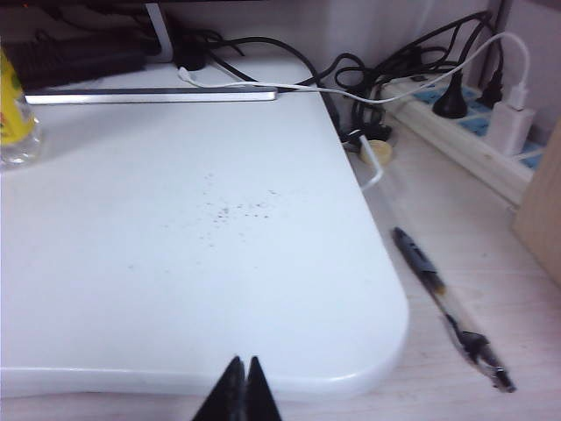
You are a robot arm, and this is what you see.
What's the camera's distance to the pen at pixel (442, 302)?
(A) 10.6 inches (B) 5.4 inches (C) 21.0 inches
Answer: A
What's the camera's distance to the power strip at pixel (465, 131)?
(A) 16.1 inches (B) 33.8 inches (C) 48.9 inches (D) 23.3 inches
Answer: A
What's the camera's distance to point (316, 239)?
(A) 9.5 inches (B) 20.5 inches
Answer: A
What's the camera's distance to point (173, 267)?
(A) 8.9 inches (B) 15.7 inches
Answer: A
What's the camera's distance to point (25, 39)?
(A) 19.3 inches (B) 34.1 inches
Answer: A
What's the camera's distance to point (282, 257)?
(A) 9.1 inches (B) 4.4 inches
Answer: A
